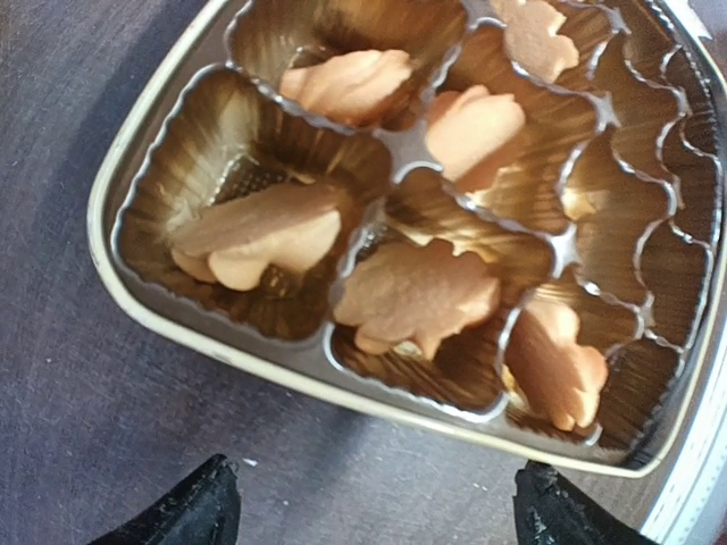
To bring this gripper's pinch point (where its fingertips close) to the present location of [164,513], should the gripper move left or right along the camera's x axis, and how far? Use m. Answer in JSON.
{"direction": "left", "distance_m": 0.044}

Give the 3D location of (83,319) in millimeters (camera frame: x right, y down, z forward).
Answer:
(-93, 11, 98)

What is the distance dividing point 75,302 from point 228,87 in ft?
0.282

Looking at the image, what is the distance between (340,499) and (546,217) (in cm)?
11.8

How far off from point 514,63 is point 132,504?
7.37 inches

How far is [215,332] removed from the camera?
0.198 feet

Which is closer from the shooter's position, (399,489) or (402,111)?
(402,111)

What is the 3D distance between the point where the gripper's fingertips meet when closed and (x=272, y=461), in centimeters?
4.5

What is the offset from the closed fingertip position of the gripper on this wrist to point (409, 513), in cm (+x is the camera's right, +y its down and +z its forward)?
(1.4, 4.1, 4.3)

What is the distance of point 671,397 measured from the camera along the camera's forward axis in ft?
0.326

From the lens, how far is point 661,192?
3.80 inches

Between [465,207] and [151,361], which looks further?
[151,361]

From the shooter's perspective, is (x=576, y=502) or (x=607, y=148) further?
(x=607, y=148)

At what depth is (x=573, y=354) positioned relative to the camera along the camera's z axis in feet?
0.275

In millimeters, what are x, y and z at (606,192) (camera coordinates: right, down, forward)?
(77, -31, 109)

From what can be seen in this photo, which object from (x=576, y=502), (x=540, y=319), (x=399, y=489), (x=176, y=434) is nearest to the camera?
(x=576, y=502)

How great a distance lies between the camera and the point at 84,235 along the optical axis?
3.80 inches

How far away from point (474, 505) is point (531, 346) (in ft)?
0.324

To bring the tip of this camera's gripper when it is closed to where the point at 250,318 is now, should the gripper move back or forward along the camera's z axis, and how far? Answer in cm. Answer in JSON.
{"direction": "back", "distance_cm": 2.6}

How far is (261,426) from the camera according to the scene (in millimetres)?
117

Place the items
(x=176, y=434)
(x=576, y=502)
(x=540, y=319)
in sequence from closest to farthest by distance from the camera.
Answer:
1. (x=576, y=502)
2. (x=540, y=319)
3. (x=176, y=434)

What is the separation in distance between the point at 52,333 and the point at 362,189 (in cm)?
11.0

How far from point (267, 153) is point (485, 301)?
7.1 centimetres

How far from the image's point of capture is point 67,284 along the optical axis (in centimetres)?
9.6

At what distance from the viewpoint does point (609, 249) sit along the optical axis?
108 millimetres

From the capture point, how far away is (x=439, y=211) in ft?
0.303

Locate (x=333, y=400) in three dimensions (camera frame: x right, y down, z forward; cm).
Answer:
(-0.7, 2.1, 6.6)
